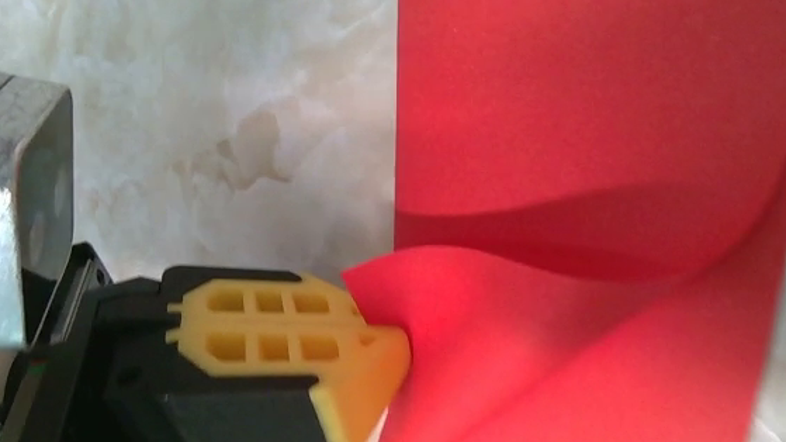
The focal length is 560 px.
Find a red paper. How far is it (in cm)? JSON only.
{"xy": [610, 90], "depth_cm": 12.0}
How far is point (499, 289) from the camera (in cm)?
13.9
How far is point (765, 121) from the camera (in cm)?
10.3
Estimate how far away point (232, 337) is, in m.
0.140
